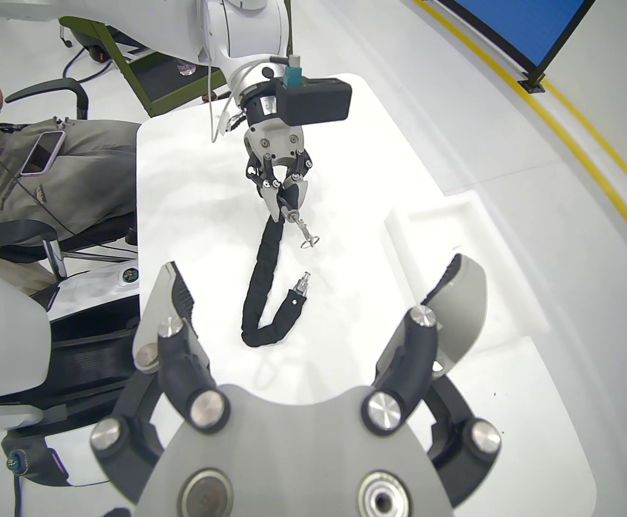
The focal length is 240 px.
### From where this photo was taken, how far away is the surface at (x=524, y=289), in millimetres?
approx. 336 mm

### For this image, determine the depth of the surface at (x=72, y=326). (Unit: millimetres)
approx. 639 mm

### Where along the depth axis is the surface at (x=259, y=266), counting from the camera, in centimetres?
approx. 39.7 cm

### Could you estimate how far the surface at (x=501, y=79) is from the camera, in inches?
approx. 62.9 in

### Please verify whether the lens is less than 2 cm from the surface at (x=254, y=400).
no

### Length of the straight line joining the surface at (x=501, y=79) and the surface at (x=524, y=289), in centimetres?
approx. 211.8 cm

